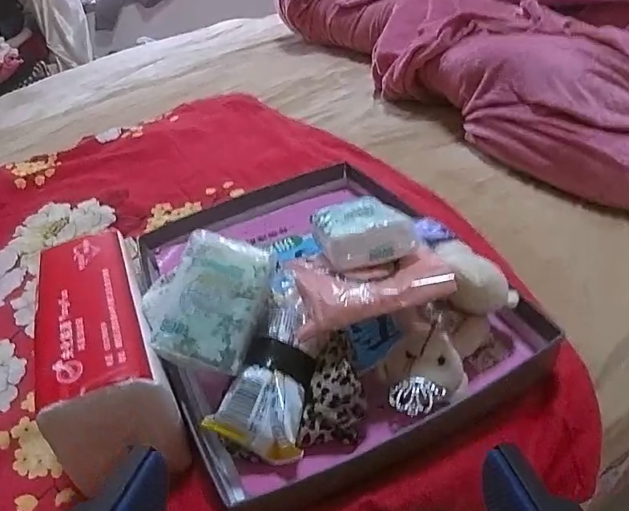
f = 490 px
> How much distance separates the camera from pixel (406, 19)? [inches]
~29.7 inches
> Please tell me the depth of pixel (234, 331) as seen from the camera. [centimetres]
~26.8 centimetres
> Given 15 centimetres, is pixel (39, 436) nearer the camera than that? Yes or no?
No
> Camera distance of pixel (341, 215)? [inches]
~12.4 inches
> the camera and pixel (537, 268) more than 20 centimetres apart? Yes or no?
Yes
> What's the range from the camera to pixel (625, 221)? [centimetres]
~43.2 centimetres
